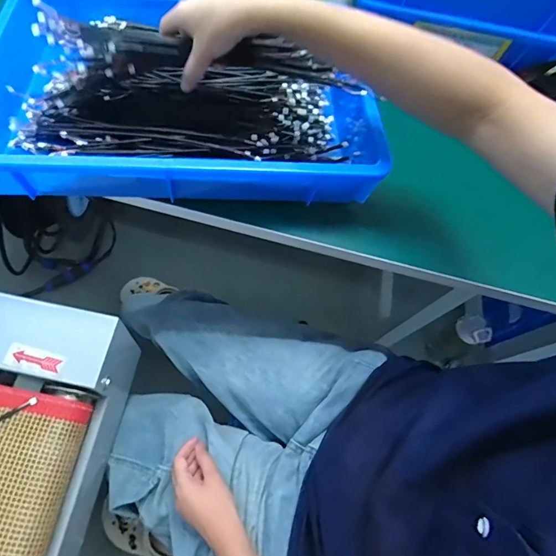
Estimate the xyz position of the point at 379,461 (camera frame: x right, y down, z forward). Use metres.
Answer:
(0.095, 0.176, 0.432)

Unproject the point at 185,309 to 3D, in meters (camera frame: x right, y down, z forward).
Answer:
(-0.156, 0.050, 0.648)

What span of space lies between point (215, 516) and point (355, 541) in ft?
0.532

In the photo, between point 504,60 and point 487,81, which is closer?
point 487,81

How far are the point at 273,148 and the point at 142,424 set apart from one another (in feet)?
1.475

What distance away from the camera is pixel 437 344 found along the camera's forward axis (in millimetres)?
1128

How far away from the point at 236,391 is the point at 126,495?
202 millimetres

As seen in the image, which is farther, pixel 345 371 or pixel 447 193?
pixel 345 371

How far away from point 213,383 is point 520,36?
0.637 m

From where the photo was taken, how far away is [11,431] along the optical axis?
437mm

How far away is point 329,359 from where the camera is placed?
568 millimetres

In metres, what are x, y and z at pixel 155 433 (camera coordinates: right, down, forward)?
(-0.180, 0.219, 0.584)

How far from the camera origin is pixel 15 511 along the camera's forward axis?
1.402 feet

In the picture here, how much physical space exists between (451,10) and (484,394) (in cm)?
49.0

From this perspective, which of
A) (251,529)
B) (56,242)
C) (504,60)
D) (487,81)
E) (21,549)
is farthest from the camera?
(56,242)

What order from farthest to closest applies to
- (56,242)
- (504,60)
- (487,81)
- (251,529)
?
(56,242), (504,60), (251,529), (487,81)

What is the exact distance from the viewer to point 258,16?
30.1 centimetres

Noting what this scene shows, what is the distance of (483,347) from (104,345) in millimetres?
931

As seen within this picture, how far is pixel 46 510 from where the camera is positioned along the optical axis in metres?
0.441

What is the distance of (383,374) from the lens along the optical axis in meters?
0.567

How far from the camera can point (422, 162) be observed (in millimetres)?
440

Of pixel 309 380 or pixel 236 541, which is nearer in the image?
pixel 236 541

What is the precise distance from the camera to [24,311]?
46.3cm
